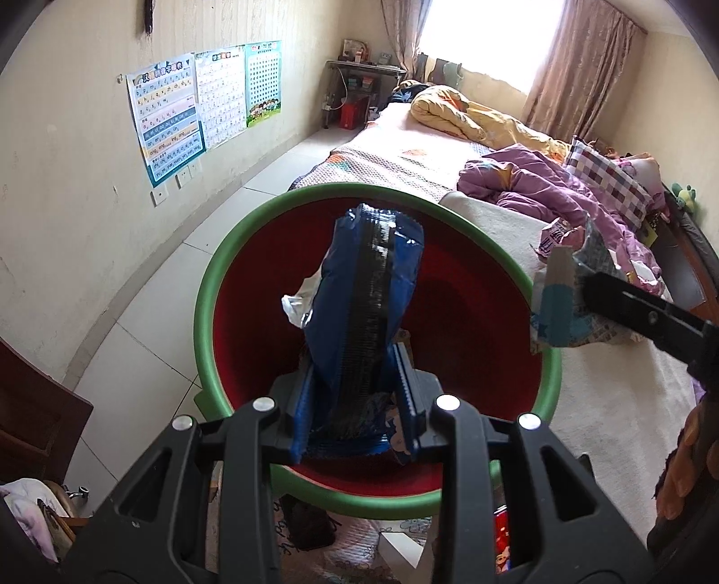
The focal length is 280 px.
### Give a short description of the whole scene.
A black gripper is positioned over a round container that holds a crumpled dark blue plastic package. Behind it is a bedroom with rumpled bedding, a bright window with curtains, and printed charts on the wall.

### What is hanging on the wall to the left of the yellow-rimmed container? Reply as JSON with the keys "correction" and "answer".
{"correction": "The container's rim is green, not yellow.", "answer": "Three printed paper charts"}

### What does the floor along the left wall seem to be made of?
It seems to be made of pale, glossy ceramic tiles.

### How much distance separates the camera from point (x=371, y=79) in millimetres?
About 2225 mm

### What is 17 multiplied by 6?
It is 102.

